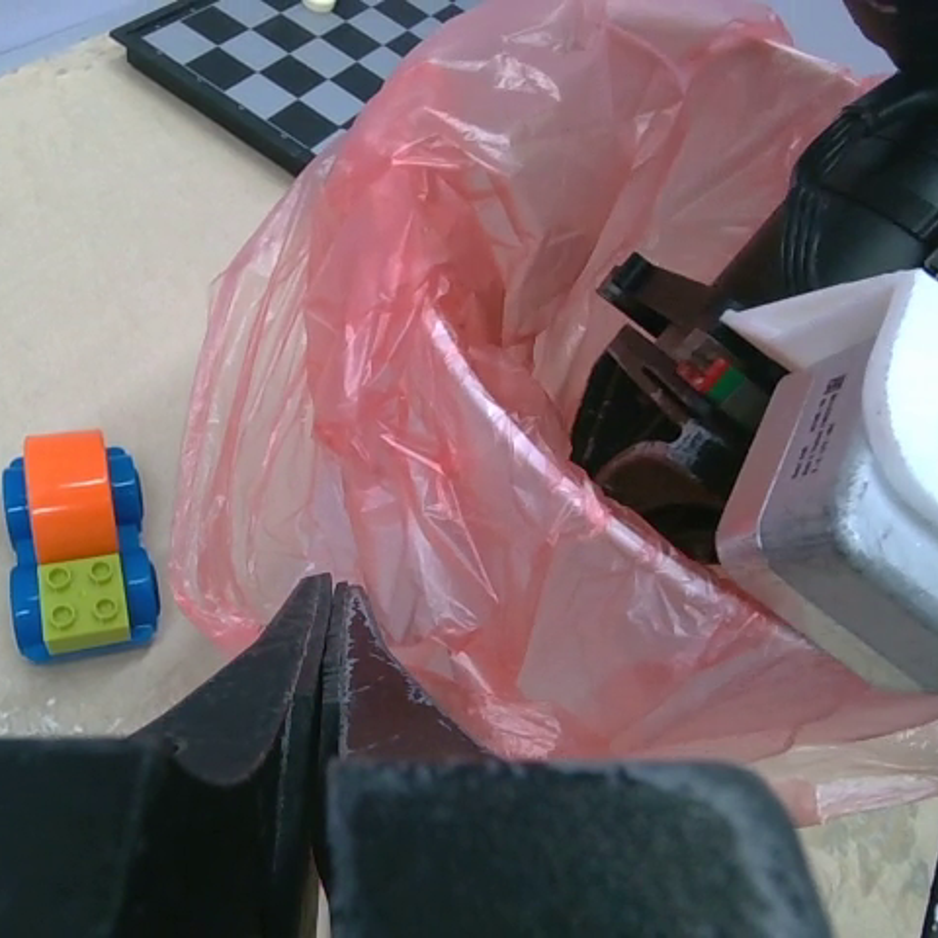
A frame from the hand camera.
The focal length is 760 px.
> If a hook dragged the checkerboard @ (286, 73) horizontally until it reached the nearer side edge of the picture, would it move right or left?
left
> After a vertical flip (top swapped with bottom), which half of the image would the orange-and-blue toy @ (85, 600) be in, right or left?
left
